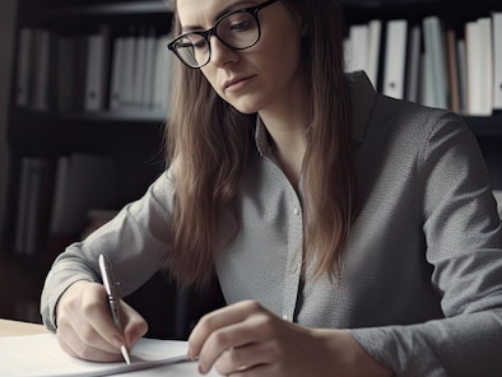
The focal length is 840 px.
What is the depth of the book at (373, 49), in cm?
247.1
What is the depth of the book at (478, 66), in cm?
232.8
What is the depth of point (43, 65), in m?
2.916
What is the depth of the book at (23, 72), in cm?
290.0
